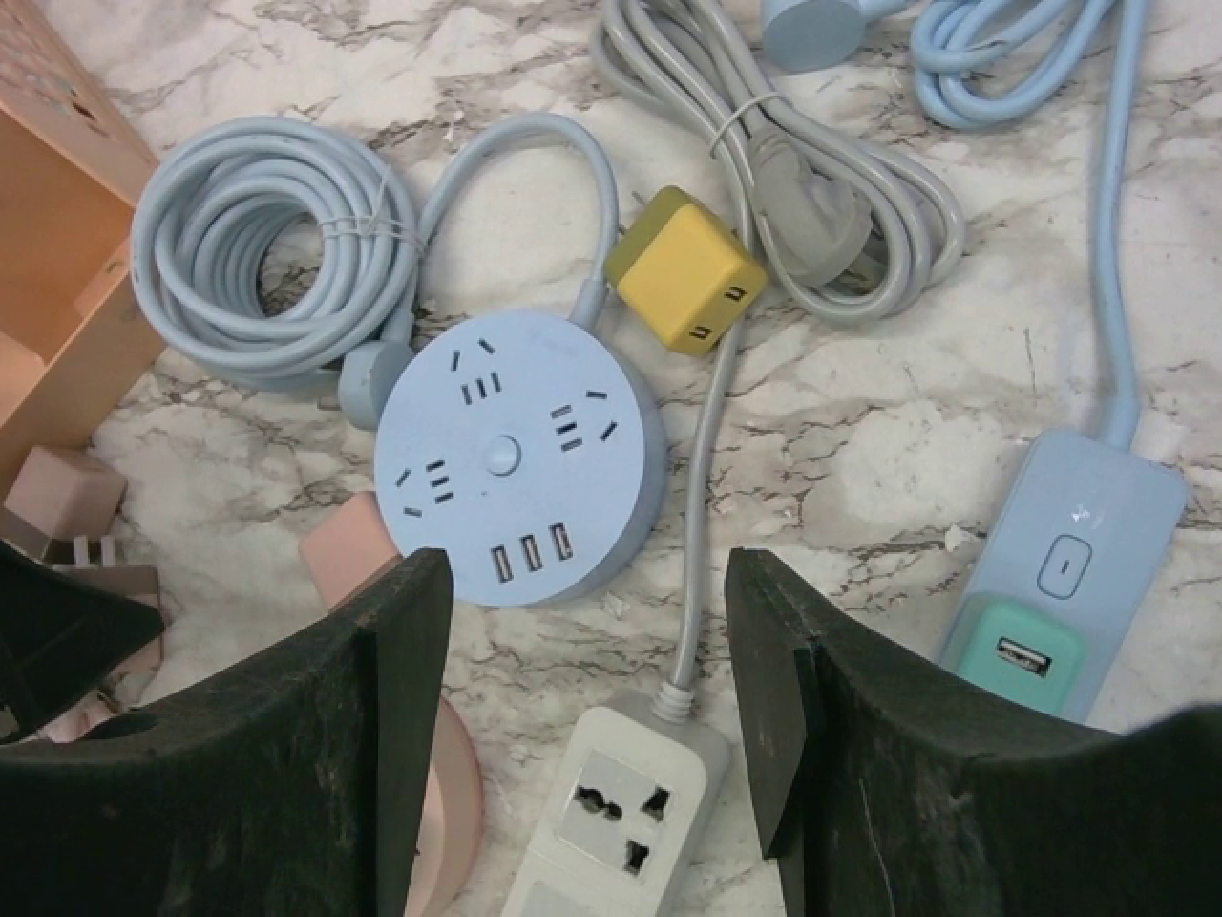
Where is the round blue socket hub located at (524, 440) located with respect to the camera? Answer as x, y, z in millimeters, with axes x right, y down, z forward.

[-37, -9, 297]

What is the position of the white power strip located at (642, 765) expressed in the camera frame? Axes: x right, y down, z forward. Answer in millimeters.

[4, 98, 270]

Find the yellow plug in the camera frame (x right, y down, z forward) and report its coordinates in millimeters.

[19, -63, 279]

